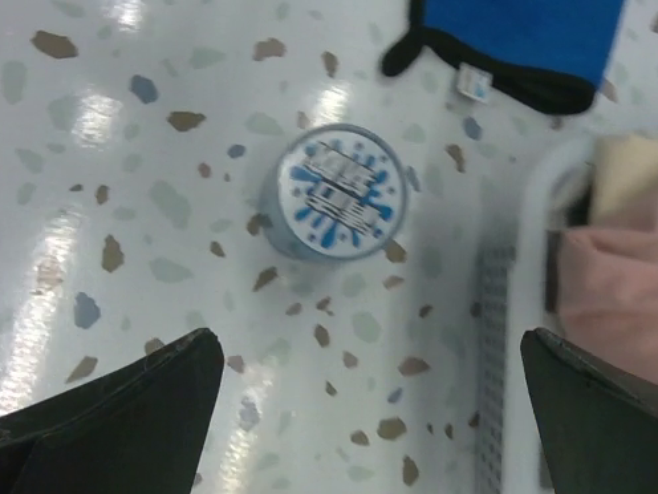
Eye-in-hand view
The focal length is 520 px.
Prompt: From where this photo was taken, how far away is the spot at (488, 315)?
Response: 31.6 cm from the camera.

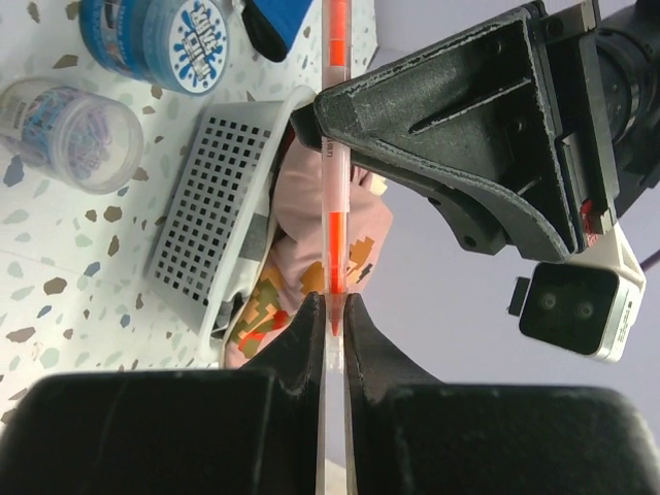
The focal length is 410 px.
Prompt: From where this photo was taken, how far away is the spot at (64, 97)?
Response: 23.1 cm from the camera.

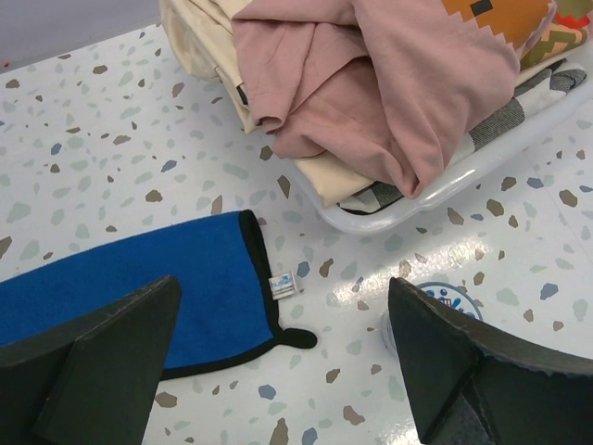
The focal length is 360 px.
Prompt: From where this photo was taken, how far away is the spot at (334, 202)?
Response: 25.0 cm from the camera.

